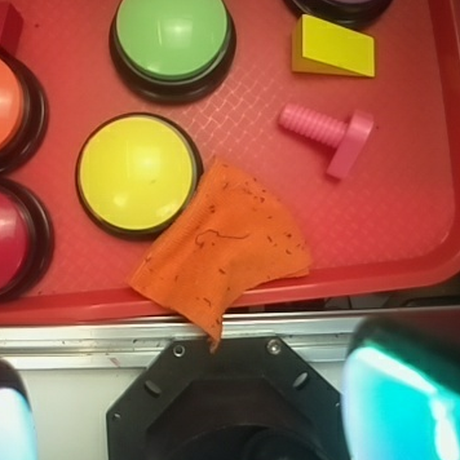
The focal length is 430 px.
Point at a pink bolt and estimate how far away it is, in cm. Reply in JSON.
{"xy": [330, 131], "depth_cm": 29.9}
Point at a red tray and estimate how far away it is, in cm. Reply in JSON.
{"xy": [398, 225], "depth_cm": 31.4}
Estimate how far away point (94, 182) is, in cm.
28.5
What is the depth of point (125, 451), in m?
0.277
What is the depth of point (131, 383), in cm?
30.2
